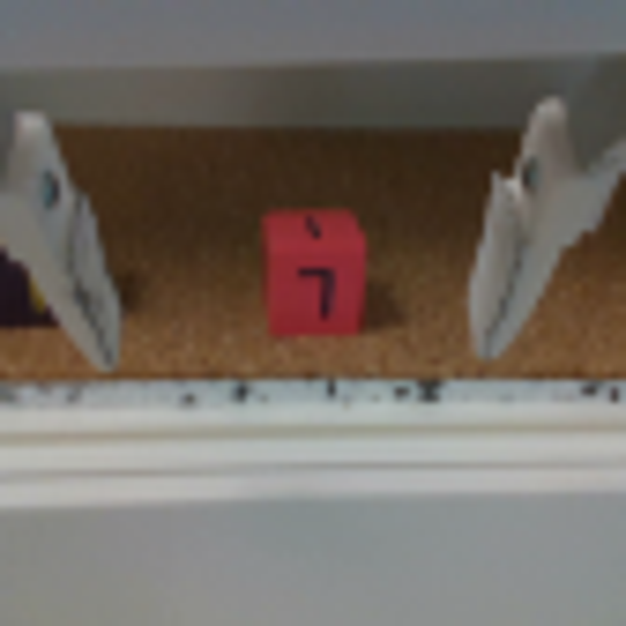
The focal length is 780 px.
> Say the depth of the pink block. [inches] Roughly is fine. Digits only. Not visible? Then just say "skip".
11
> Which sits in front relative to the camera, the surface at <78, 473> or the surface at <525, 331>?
surface at <78, 473>
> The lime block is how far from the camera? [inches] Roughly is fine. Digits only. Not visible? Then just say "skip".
skip
